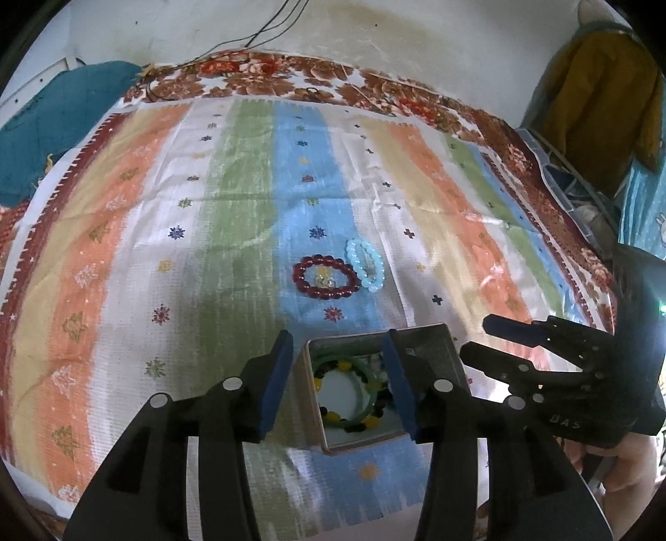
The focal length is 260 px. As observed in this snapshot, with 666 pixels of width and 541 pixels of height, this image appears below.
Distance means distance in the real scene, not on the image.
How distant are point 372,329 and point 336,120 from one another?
0.518m

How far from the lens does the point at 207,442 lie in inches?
2.02

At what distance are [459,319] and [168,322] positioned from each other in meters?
0.349

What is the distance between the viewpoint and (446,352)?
22.7cm

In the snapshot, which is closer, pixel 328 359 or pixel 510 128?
pixel 328 359

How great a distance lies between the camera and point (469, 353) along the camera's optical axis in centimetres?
14.9

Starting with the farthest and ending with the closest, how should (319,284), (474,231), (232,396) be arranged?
(474,231)
(319,284)
(232,396)

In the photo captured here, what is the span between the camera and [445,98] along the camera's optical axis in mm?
825

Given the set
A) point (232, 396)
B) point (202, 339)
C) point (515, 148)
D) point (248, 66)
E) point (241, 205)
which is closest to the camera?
point (232, 396)

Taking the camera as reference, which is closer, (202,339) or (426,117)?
(202,339)

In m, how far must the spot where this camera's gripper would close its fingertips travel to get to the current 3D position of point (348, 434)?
0.141

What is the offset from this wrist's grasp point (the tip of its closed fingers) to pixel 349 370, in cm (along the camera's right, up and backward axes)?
(1.3, -6.2, -11.8)

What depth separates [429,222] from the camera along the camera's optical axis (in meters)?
0.411

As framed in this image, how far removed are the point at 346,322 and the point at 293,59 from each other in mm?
886

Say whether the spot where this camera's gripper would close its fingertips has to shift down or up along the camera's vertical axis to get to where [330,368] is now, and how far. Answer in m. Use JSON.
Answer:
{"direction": "down", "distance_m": 0.058}

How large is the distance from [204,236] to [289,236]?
11.2 centimetres

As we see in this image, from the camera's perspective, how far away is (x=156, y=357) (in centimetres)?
19.2

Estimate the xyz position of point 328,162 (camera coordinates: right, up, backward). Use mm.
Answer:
(-16, 207, -436)

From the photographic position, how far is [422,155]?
1.883 feet

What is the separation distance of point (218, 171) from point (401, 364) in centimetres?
39.4

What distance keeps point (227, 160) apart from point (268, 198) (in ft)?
0.396

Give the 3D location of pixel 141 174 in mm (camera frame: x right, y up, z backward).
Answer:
(-327, 168, -309)

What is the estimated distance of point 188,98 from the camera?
48.1 centimetres

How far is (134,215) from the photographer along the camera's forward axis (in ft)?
0.879

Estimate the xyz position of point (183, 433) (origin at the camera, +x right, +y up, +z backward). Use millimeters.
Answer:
(-51, -52, -61)

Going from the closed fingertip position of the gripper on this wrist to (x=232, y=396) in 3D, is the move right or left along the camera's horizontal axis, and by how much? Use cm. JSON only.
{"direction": "left", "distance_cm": 3.4}

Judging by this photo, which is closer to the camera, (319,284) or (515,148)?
(319,284)
